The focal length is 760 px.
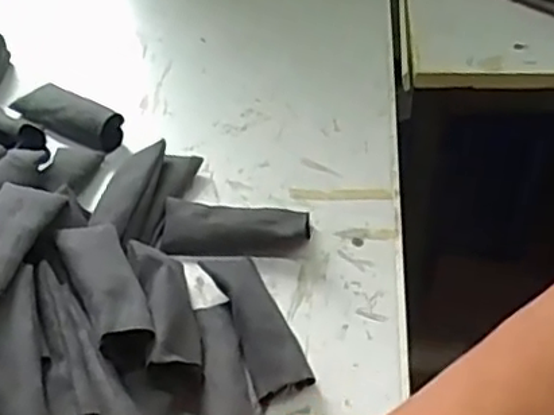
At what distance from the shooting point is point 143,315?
0.439 meters

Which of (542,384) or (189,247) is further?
(189,247)

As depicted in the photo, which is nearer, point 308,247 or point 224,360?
point 224,360

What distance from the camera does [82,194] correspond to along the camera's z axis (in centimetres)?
60.4

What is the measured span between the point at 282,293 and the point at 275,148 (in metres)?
0.133

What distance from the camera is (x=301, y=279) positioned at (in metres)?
0.521

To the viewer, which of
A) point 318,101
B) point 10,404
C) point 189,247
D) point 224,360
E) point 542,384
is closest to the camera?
point 542,384

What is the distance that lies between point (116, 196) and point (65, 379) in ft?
0.533

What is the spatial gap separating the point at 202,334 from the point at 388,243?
15.0cm

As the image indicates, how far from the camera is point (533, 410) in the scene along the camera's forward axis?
28.6cm

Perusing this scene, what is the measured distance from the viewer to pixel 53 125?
62.5 centimetres

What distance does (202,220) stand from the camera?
21.14 inches

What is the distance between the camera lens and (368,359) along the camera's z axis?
478mm

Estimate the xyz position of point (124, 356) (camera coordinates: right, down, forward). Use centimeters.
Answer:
(-8.8, 8.6, 43.9)

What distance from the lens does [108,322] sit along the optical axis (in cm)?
43.3

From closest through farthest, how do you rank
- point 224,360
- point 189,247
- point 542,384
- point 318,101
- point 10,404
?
point 542,384, point 10,404, point 224,360, point 189,247, point 318,101

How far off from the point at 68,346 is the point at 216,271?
11.1 cm

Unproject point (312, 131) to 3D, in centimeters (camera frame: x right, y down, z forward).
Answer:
(2.8, -6.2, 61.3)

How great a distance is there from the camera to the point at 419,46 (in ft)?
2.262

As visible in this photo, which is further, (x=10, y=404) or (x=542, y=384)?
(x=10, y=404)

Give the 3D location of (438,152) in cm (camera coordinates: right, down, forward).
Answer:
(21.6, -7.3, 100.4)

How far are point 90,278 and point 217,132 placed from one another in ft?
0.668

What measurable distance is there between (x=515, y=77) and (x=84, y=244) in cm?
38.2
